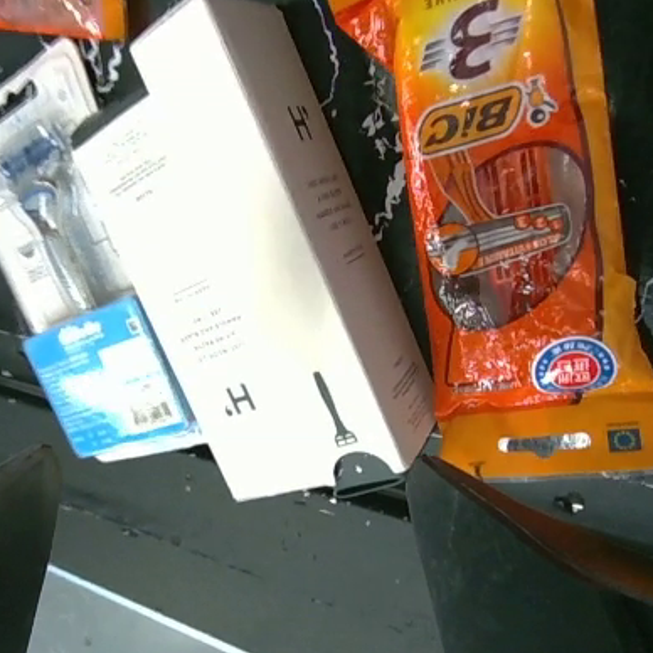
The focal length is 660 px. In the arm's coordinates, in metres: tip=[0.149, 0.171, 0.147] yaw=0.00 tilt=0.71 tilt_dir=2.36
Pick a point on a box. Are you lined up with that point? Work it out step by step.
Box: pixel (217, 180)
Going straight down, the gripper lands at: (367, 353)
Error right in the image ≈ -0.052 m
Error up in the image ≈ 0.054 m
Image right, in the arm's axes = (cos(yaw), sin(yaw)) = (cos(0.00), sin(0.00)) = (1.000, 0.000)
Image up, in the arm's axes = (-sin(yaw), cos(yaw)) = (0.000, 1.000)
Move = error right × image right + error up × image up = -0.052 × (1.000, 0.000) + 0.054 × (0.000, 1.000) = (-0.052, 0.054) m
Goal = tip + move = (0.149, 0.171) + (-0.052, 0.054) = (0.097, 0.225) m
Distance to move = √((-0.052)² + 0.054²) = 0.075 m
Lined up (within 0.02 m)? 0.075 ≥ 0.02, so no
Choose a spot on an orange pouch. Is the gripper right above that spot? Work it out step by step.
Orange pouch: pixel (547, 384)
Going straight down, the gripper lands at: (367, 353)
Error right in the image ≈ 0.053 m
Error up in the image ≈ -0.010 m
Image right, in the arm's axes = (cos(yaw), sin(yaw)) = (cos(0.00), sin(0.00)) = (1.000, 0.000)
Image up, in the arm's axes = (-sin(yaw), cos(yaw)) = (0.000, 1.000)
Move = error right × image right + error up × image up = 0.053 × (1.000, 0.000) + (-0.010) × (0.000, 1.000) = (0.053, -0.010) m
Goal = tip + move = (0.149, 0.171) + (0.053, -0.010) = (0.202, 0.161) m
Distance to move = √(0.053² + (-0.010)²) = 0.054 m
Lined up (within 0.02 m)? 0.054 ≥ 0.02, so no
